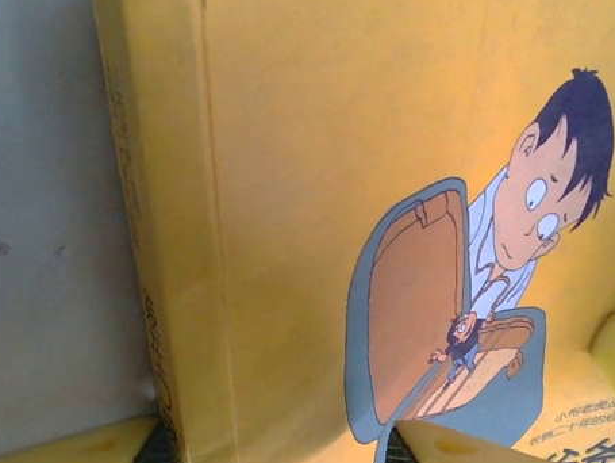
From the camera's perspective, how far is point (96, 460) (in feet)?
0.23

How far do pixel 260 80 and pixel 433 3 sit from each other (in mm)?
29

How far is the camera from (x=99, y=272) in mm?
73

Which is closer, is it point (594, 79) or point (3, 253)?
point (3, 253)

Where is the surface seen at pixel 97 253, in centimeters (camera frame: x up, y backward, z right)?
(-0.3, -7.2, -2.9)

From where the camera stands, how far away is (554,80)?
0.323 feet

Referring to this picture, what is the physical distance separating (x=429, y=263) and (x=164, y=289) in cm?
5.1

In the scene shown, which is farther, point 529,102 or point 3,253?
point 529,102

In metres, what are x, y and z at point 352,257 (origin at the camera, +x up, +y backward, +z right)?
(-0.004, -0.087, 0.007)

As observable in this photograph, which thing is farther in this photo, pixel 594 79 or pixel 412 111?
pixel 594 79

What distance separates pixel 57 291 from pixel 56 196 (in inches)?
0.53

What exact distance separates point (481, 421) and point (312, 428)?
0.184 ft

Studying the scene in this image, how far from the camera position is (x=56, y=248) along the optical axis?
0.07 m

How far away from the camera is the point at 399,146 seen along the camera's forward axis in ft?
0.28

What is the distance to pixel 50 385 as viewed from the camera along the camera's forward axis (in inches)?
2.92

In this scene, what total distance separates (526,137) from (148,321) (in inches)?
2.93

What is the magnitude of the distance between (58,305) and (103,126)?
1.00 inches

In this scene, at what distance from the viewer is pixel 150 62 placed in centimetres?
5.8

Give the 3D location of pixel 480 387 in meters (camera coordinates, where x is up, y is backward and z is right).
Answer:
(-0.037, -0.126, 0.040)

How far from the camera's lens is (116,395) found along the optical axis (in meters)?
0.08

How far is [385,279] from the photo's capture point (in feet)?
0.31
